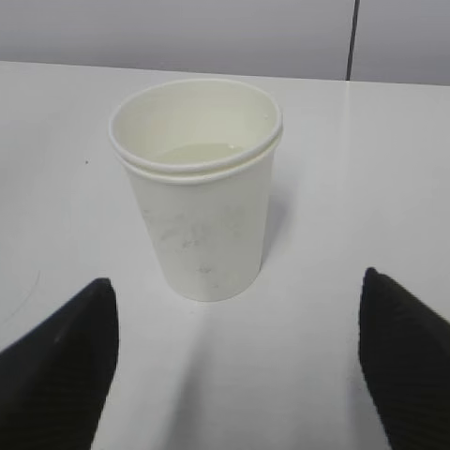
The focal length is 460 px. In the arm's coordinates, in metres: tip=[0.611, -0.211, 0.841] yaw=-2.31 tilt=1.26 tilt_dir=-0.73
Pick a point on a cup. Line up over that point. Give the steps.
Cup: at (199, 216)
Going straight down, the gripper lands at: (244, 437)
Gap right in the image ~ -0.015 m
Gap up in the image ~ 0.061 m
Image right, in the arm's axes = (cos(yaw), sin(yaw)) = (cos(-2.31), sin(-2.31)) = (-0.674, -0.739)
Image up, in the arm's axes = (-sin(yaw), cos(yaw)) = (0.739, -0.674)
Move = gap right * image right + gap up * image up = -0.015 * (-0.674, -0.739) + 0.061 * (0.739, -0.674) = (0.055, -0.030) m
New position = tip + move = (0.611, -0.211) + (0.055, -0.030) = (0.666, -0.241) m
Distance to move = sqrt(0.055**2 + (-0.030)**2) = 0.063 m
Already lined up (within 0.02 m)? 0.063 >= 0.02, so no
